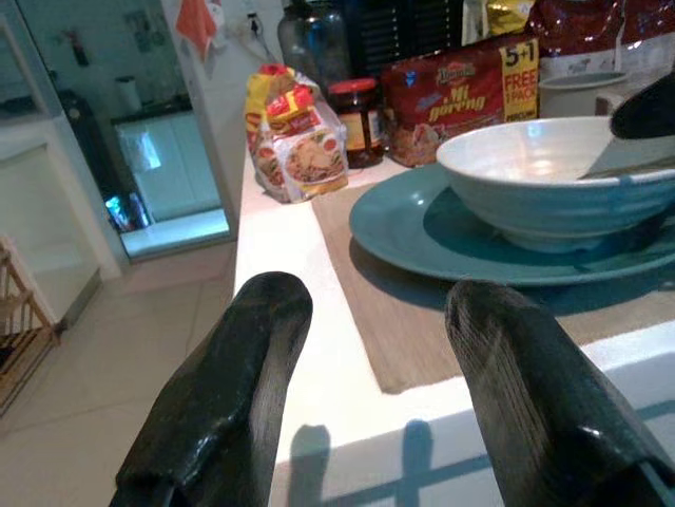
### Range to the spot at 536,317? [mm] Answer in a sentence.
From the lens, the spot at 536,317 is about 76 mm away.

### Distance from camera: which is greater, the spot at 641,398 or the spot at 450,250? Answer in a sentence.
In this photo, of the spot at 641,398 and the spot at 450,250, the more distant one is the spot at 450,250.

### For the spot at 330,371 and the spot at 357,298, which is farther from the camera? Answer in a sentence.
Looking at the spot at 330,371 and the spot at 357,298, the one further back is the spot at 357,298.

